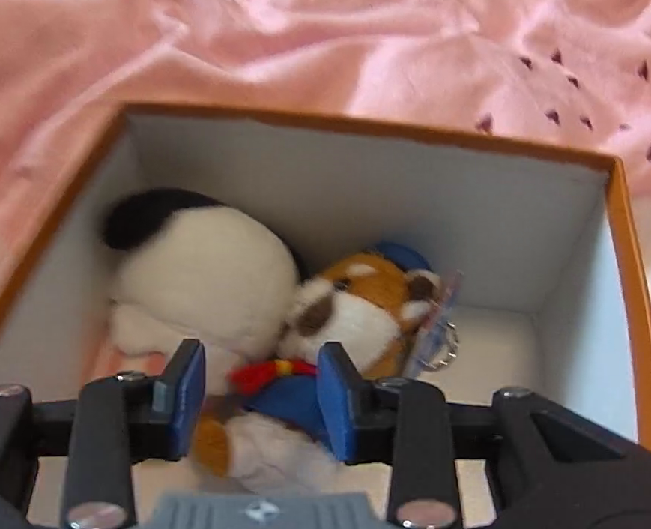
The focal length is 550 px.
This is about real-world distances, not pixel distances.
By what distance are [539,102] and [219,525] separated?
1.104ft

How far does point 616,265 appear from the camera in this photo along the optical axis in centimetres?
19.8

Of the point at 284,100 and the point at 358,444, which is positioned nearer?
the point at 358,444

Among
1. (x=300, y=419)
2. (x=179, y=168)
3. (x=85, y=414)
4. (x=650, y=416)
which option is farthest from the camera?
(x=179, y=168)

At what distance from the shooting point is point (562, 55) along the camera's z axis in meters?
0.400

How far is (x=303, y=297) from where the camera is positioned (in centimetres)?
24.1

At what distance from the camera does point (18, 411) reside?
0.258 feet

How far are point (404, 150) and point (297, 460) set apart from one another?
0.131 m

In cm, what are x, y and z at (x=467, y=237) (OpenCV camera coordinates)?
(6.6, -1.2, 25.7)

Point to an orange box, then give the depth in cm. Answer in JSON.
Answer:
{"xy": [637, 287], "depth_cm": 17.8}

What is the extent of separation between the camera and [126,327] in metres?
0.221

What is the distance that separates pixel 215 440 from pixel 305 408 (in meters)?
0.039

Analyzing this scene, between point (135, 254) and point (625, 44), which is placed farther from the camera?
point (625, 44)

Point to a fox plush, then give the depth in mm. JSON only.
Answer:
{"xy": [371, 309], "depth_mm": 229}

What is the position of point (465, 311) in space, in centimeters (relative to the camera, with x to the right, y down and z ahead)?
(7.6, 2.6, 29.7)

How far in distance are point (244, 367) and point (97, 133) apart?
11.5cm

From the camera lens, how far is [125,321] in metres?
0.222

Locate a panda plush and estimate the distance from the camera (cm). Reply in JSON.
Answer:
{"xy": [198, 264], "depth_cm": 22.3}

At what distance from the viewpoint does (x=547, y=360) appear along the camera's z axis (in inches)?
10.63

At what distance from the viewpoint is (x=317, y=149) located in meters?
0.234
